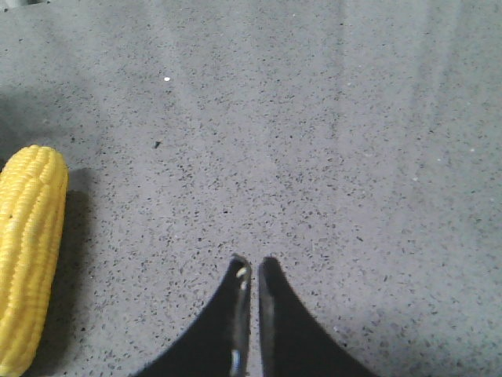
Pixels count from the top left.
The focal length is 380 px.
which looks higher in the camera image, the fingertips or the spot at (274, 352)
the fingertips
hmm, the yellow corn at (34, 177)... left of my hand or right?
left
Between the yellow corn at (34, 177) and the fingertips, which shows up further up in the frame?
the yellow corn at (34, 177)
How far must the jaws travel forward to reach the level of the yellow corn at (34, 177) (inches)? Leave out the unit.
5.6
